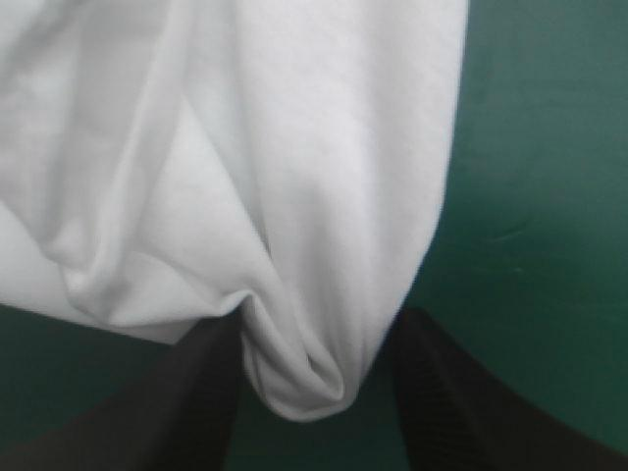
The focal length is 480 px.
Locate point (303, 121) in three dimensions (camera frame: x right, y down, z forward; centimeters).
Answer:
(-0.2, -1.9, 9.9)

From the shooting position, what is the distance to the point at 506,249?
0.104 m

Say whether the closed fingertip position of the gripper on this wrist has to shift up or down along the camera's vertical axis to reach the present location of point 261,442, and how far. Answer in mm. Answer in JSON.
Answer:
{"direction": "down", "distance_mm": 30}

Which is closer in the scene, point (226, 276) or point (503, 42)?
point (503, 42)

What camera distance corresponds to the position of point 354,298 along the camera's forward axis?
108mm

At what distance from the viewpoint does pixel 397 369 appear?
115 millimetres

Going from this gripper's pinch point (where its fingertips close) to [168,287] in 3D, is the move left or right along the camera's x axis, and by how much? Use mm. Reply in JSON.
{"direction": "left", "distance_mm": 35}

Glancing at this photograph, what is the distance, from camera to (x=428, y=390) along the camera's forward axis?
92 mm

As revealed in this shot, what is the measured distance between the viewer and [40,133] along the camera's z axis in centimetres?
10.5

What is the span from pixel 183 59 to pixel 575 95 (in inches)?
3.02

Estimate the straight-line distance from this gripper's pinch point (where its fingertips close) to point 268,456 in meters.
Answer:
0.037

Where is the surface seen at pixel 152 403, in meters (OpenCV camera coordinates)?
(-0.025, 0.030, 0.076)

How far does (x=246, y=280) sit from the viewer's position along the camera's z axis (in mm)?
111

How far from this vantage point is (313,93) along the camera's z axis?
0.097m

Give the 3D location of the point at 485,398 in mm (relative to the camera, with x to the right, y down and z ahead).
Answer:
(28, 30, 79)

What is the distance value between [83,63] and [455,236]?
86mm

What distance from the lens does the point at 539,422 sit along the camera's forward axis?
7.2 centimetres

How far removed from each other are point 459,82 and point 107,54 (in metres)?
0.071

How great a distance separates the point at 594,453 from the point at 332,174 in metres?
0.063

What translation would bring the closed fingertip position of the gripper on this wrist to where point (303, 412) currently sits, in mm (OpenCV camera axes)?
(-4, 19, 3)

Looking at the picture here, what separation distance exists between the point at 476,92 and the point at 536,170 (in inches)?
0.79

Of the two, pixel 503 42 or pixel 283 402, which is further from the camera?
pixel 283 402

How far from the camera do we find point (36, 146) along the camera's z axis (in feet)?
0.346

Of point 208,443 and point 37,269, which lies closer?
point 208,443
